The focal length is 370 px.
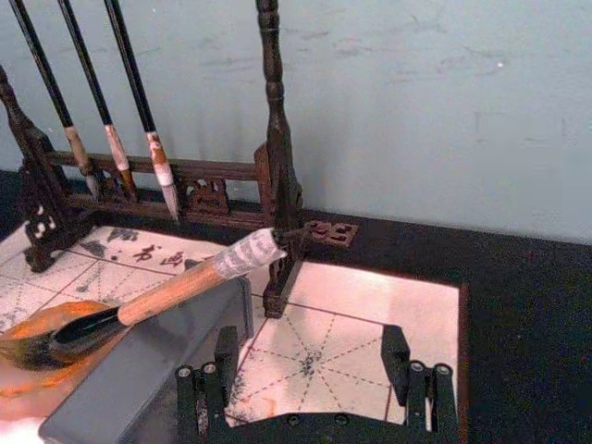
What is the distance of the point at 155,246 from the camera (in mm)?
383

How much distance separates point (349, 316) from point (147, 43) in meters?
0.34

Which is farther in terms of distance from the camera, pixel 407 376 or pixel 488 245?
pixel 488 245

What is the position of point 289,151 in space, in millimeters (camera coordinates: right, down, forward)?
(-3, -51, 263)

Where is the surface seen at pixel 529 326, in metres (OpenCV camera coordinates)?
(0.172, 0.076, 0.264)

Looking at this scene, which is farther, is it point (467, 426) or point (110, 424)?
point (467, 426)

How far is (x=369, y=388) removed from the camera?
23.4 centimetres

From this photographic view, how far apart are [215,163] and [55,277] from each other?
212 millimetres

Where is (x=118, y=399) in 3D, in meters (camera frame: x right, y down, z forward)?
(-0.085, 0.086, 0.176)

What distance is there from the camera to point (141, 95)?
26.0 centimetres

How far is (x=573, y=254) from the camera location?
1.047 feet

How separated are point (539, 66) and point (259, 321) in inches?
11.47

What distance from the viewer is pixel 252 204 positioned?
17.23 inches

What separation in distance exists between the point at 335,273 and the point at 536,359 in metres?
0.16

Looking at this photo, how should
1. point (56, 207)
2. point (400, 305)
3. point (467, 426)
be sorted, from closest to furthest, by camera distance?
point (467, 426)
point (400, 305)
point (56, 207)

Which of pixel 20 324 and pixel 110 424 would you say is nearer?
pixel 110 424

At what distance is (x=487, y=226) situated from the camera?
1.184 feet

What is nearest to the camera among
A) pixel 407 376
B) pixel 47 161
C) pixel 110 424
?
pixel 407 376

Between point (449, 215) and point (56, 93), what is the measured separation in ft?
1.21

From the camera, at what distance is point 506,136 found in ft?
1.01

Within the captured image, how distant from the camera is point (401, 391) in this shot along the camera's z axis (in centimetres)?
13.9

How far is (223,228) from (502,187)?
28.0 cm

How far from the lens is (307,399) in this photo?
0.23 m
